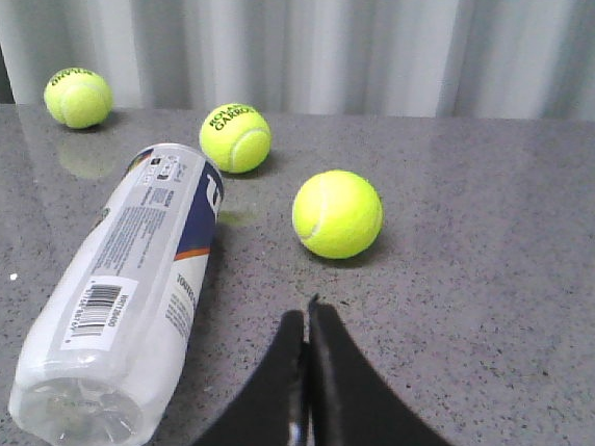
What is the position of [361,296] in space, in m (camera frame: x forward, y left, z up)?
(0.355, -0.044, -0.051)

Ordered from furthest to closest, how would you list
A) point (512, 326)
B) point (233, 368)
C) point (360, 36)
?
point (360, 36) > point (512, 326) > point (233, 368)

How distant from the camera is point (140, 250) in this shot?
27.7cm

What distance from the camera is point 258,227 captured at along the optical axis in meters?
0.424

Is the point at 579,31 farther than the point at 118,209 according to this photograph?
Yes

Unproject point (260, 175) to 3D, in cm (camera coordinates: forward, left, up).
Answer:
(50.1, 3.6, 4.7)

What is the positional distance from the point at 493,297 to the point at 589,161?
28.5cm

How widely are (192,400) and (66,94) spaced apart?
39.0 centimetres

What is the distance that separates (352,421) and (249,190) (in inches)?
16.16

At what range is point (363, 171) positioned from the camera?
0.515 meters

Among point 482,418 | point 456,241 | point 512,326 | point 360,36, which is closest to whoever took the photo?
point 482,418

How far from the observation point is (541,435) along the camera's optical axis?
0.892 feet

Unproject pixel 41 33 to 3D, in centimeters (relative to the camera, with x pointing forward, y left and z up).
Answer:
(61.9, 31.0, 22.9)

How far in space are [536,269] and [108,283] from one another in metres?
0.303

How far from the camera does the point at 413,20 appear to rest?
1.985ft

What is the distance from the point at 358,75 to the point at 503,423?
47.2 centimetres

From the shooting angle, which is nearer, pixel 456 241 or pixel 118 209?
pixel 118 209

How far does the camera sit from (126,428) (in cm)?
24.3

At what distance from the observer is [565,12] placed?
0.600 meters

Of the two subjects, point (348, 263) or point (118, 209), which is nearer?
point (118, 209)

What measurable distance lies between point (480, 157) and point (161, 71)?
1.310ft

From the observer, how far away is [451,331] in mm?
331

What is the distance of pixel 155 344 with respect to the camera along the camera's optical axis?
242 millimetres
